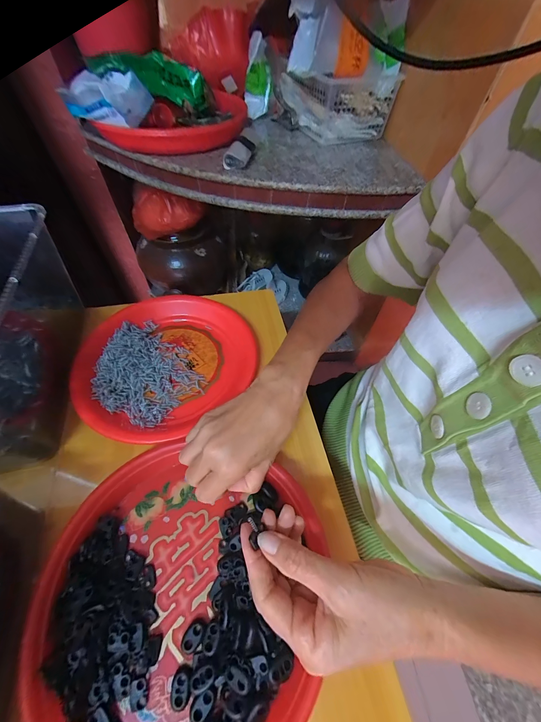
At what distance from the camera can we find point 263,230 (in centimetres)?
101.0

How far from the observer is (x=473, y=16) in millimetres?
492

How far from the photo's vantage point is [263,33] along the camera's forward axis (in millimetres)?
625

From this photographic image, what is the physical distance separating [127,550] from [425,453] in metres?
0.285

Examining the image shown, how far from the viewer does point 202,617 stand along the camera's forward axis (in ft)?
0.768

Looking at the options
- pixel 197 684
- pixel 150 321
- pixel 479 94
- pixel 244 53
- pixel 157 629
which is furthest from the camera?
pixel 244 53

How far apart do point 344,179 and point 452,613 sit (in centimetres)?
64.4

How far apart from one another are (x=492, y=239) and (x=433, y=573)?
299mm

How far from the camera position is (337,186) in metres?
0.529

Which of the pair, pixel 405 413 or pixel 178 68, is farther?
pixel 178 68

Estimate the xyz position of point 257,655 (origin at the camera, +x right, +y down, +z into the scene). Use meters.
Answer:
(-0.010, 0.230, 0.210)

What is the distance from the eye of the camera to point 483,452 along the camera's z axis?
17.3 cm

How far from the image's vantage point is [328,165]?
23.31 inches

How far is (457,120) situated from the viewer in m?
0.540

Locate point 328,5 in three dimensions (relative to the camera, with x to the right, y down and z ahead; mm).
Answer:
(112, -692, 524)

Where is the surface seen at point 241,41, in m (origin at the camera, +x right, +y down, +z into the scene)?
(-0.073, -0.812, 0.684)

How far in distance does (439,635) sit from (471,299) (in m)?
0.212

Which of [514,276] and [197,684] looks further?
[197,684]

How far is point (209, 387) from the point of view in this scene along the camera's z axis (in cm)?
35.9

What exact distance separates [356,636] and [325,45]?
903mm

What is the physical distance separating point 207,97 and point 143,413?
2.281 feet

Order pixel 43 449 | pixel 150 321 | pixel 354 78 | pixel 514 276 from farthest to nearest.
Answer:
1. pixel 354 78
2. pixel 150 321
3. pixel 43 449
4. pixel 514 276

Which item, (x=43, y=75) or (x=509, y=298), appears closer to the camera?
(x=509, y=298)
